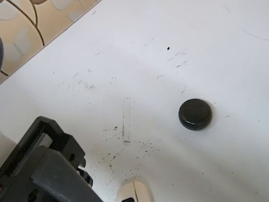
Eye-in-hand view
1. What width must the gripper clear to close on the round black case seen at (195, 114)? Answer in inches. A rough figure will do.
2
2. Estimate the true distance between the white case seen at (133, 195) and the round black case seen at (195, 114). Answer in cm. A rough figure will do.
14
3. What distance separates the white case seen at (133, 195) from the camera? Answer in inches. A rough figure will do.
12
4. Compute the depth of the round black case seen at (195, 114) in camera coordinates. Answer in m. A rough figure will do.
0.36
